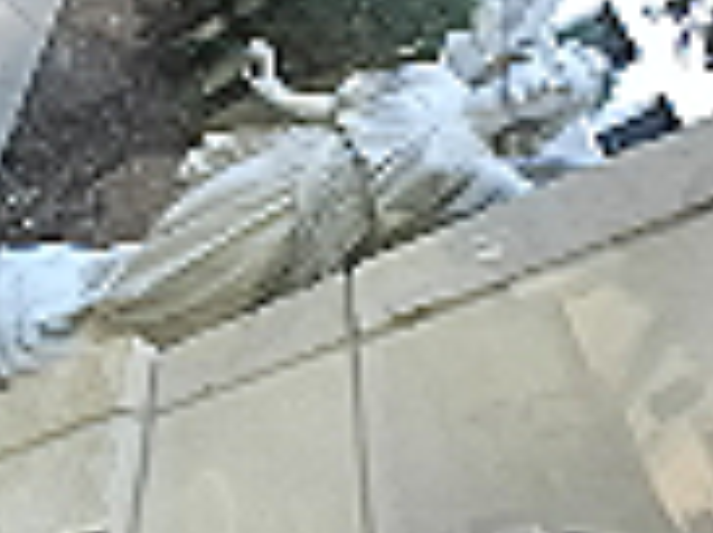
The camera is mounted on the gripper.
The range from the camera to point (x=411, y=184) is one hundred eight centimetres.
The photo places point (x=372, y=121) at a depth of one hundred twelve centimetres.
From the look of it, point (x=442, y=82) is one hundred twenty centimetres from the camera.
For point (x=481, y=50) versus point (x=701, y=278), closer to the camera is point (x=701, y=278).
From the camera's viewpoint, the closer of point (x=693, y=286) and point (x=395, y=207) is point (x=693, y=286).
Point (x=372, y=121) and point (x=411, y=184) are thirteen centimetres apart.
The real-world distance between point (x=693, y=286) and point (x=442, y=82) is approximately sixty-eight centimetres.
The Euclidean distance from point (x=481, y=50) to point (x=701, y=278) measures seventy-two centimetres.
